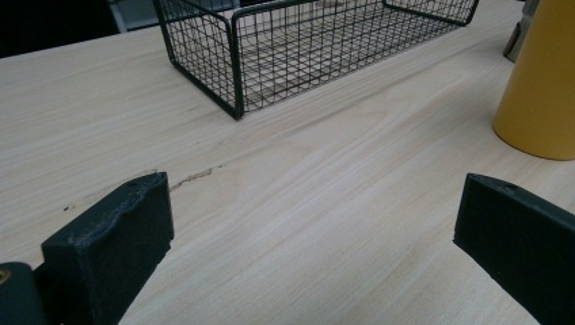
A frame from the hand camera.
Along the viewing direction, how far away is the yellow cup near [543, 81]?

Approximately 183 mm.

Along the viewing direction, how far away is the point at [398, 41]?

Approximately 365 mm.

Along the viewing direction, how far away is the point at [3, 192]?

Approximately 187 mm.

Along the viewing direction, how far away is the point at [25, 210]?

Approximately 176 mm.

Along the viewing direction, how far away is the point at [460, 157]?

Approximately 202 mm.

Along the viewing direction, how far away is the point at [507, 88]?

Approximately 211 mm.

